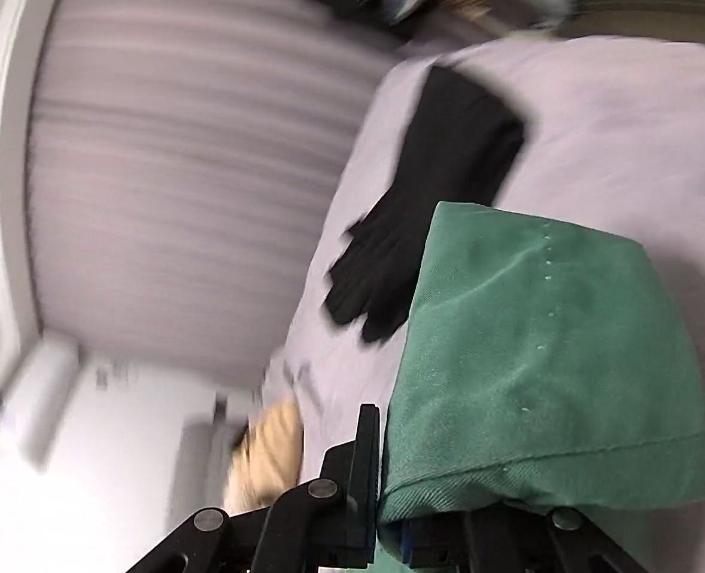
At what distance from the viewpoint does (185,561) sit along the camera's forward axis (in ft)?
0.17

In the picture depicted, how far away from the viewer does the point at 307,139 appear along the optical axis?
5.214 feet

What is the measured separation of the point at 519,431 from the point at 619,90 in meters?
0.27

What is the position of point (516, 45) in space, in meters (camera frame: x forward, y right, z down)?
(0.347, 0.189, -0.302)

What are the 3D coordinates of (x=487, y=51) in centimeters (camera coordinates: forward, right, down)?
(40.4, 17.3, -32.8)

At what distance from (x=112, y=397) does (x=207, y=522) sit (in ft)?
8.04

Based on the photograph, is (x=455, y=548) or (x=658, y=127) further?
(x=658, y=127)

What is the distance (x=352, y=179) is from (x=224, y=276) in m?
1.10

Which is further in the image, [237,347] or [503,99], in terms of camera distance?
[237,347]

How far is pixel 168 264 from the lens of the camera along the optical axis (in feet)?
5.92

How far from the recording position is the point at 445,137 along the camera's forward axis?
1.319ft

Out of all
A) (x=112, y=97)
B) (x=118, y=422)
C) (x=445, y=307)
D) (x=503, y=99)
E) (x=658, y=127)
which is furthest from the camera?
(x=118, y=422)

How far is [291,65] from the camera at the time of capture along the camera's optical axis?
1.40 meters

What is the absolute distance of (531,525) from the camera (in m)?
0.06

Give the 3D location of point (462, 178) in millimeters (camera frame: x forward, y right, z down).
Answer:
(362, 112, -115)

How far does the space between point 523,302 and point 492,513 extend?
5.7cm

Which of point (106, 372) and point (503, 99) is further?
point (106, 372)

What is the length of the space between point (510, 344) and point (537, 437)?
27 mm

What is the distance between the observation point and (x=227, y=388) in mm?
2400

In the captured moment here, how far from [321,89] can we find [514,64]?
1.34m

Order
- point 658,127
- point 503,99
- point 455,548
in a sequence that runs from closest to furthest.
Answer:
point 455,548 → point 658,127 → point 503,99

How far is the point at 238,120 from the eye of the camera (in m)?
1.48

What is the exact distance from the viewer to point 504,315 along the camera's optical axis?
0.304ft
